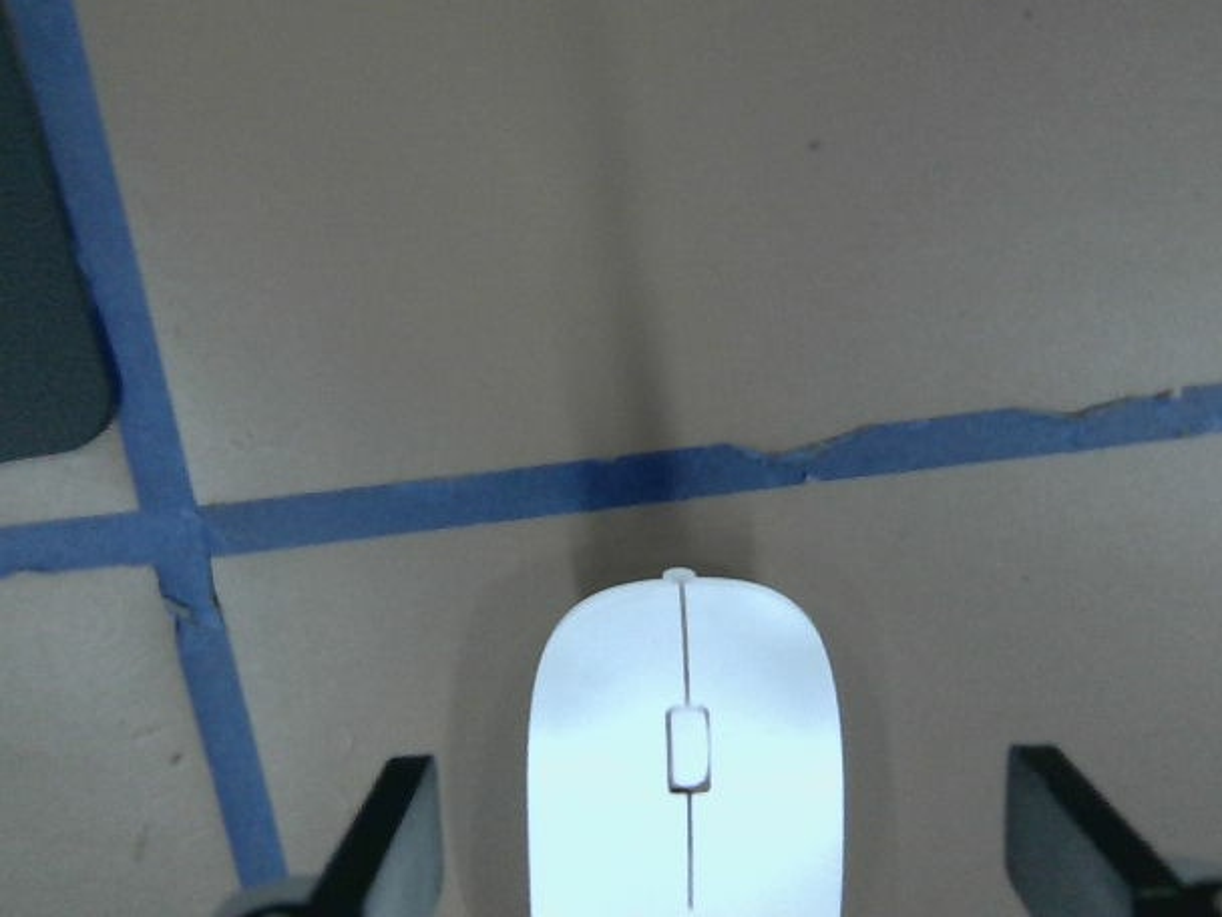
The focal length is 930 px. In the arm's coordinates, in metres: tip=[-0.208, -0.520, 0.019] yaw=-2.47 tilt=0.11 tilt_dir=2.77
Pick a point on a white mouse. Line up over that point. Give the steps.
White mouse: at (686, 755)
Where the gripper would land: (713, 758)
Gap right in the image: about -0.005 m
Gap up in the image: about 0.000 m
Image right, in the arm's axes = (cos(yaw), sin(yaw)) = (cos(-2.47), sin(-2.47)) = (-0.783, -0.622)
Image up, in the arm's axes = (-sin(yaw), cos(yaw)) = (0.622, -0.783)
Move = gap right * image right + gap up * image up = -0.005 * (-0.783, -0.622) + 0.000 * (0.622, -0.783) = (0.004, 0.003) m
Target = tip + move = (-0.208, -0.520) + (0.004, 0.003) = (-0.204, -0.517) m
Distance to move = sqrt(0.004^2 + 0.003^2) = 0.005 m
Lined up before the move (within 0.02 m)? 0.005 < 0.02, so yes
